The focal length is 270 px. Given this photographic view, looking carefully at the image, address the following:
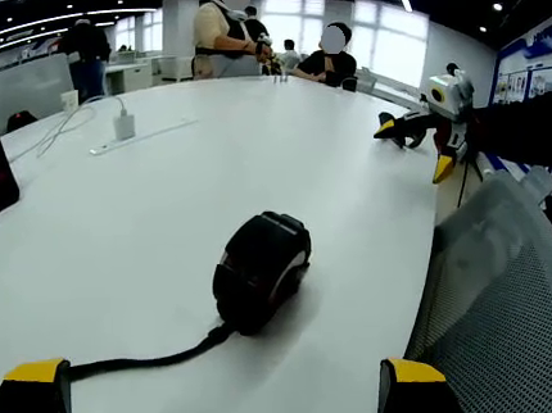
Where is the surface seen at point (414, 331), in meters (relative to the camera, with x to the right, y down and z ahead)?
(0.161, 0.132, 0.253)

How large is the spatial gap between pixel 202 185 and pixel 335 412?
13.47 inches

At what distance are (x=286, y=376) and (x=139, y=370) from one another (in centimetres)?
11.6

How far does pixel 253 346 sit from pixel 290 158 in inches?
15.46

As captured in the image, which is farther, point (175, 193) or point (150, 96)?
point (150, 96)

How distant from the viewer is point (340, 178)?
48.8 centimetres

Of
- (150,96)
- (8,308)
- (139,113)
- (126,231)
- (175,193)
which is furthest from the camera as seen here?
(150,96)

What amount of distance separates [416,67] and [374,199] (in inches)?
203.27

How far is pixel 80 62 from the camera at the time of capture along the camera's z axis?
1.958m

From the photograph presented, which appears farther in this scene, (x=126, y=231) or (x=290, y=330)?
(x=126, y=231)

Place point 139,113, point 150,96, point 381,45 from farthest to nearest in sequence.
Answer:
point 381,45 → point 150,96 → point 139,113

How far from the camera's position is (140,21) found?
459.5 cm

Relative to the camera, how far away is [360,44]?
14.936 ft

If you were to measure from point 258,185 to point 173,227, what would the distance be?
0.157 m

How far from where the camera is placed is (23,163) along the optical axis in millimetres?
410

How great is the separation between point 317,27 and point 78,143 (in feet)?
19.077

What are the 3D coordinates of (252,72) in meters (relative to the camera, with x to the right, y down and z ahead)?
(-0.126, -0.894, 1.648)

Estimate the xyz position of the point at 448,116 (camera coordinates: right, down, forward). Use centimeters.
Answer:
(28.6, -15.3, 36.2)

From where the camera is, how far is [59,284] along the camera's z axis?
7.99 inches

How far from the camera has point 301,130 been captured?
70.2 centimetres

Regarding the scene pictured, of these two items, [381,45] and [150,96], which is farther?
[381,45]

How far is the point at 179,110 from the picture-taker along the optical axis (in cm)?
75.5

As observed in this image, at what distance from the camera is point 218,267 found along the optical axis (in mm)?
184
